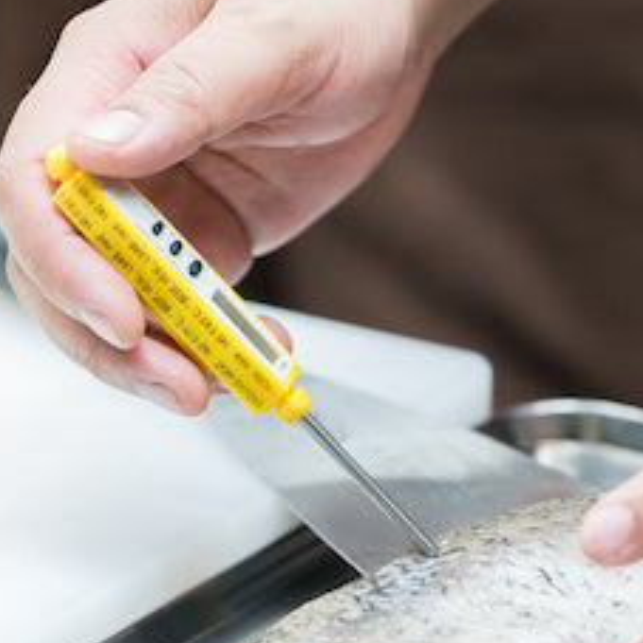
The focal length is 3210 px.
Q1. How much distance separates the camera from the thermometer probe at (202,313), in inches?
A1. About 40.1 inches

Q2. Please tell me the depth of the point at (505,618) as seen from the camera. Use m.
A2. About 0.947 meters

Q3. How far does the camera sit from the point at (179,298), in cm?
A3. About 101.9 centimeters

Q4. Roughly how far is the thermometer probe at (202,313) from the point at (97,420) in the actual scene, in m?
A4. About 0.190 meters

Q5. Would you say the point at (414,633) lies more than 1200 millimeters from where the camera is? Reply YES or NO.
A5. NO

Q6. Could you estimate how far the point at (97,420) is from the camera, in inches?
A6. About 47.1 inches

